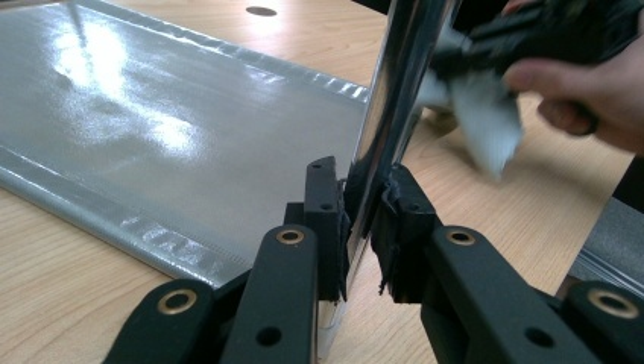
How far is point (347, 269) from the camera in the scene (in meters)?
0.099

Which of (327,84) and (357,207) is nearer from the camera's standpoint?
(357,207)

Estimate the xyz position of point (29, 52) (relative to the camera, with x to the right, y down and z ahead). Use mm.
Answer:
(-272, -121, 305)

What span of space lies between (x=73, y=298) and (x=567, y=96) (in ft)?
1.028

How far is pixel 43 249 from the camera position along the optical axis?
164mm

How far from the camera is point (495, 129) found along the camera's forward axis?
10.23 inches

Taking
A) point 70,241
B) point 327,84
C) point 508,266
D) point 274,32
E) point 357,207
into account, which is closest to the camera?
point 508,266

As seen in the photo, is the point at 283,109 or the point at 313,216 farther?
the point at 283,109

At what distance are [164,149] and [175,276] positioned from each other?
0.107m

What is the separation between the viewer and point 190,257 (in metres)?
0.174

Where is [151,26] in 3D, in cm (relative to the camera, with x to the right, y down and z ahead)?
(-20.8, -18.9, 39.8)

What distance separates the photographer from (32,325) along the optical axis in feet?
0.454

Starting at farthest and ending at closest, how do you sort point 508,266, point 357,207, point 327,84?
1. point 327,84
2. point 357,207
3. point 508,266

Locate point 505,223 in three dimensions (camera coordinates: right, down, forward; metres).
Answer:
(0.131, 0.030, 0.234)

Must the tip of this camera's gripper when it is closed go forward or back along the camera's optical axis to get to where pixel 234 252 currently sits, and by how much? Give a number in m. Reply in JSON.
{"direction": "forward", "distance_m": 0.067}

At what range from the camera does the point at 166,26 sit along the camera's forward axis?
1.329 feet

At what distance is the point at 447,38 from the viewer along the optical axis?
26.8 cm

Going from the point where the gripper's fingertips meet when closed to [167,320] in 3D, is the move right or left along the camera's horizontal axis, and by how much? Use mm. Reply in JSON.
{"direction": "left", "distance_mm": 35}

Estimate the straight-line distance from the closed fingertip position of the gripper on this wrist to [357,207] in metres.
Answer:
0.020

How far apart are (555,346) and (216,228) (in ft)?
0.567

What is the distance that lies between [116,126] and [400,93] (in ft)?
0.793

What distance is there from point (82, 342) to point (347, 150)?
0.204 meters

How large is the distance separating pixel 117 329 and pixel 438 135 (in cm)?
28.6

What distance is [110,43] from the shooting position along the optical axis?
34.8 cm

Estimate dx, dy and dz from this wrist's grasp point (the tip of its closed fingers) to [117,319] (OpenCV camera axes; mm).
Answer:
(-101, 54, 32)

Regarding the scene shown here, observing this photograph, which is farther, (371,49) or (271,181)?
(371,49)

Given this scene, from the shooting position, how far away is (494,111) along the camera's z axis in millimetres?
260
